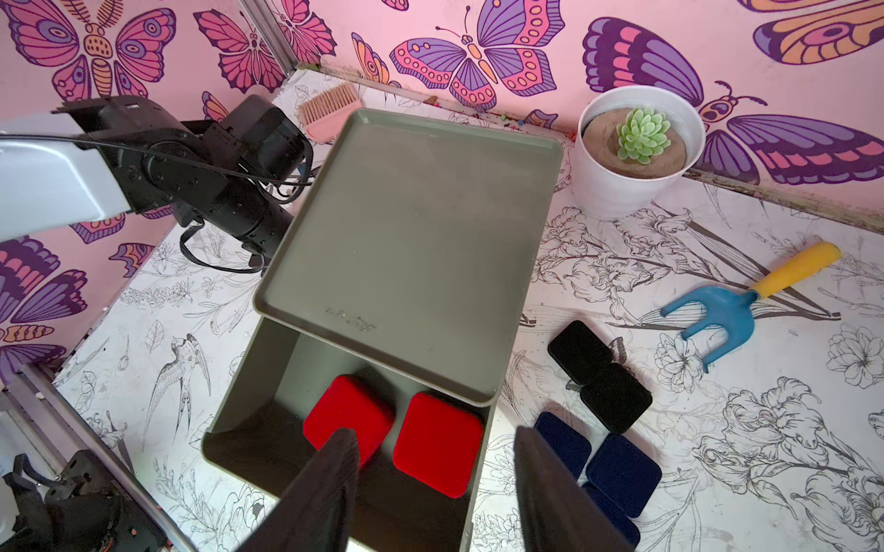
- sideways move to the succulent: 22.7 cm right.
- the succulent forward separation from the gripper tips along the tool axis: 30.7 cm.
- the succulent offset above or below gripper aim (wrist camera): 5.6 cm up.
